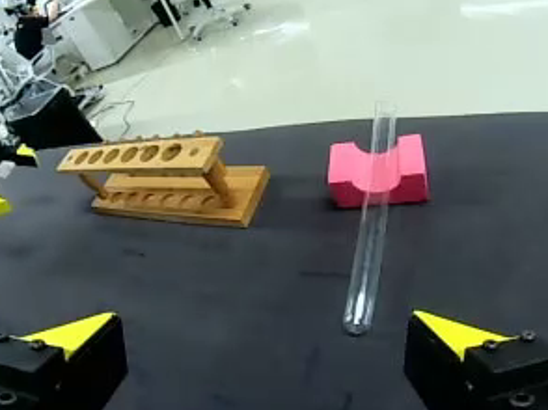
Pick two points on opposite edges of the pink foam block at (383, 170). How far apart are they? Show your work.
Real span ≈ 7.9 cm
Opposite edges: (329, 175), (426, 167)
Span in the image = sqrt((426 - 329)^2 + (175 - 167)^2) = 97 px
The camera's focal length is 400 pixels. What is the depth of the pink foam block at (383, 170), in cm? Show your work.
Distance from the camera = focal length * real span / span in the image = 400 * 7.9 / 97 = 32.6 cm
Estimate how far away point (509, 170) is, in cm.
29.9
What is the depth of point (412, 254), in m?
0.285
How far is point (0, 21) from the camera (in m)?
2.338
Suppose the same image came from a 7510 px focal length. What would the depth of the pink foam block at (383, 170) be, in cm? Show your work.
Distance from the camera = focal length * real span / span in the image = 7510 * 7.9 / 97 = 611.6 cm
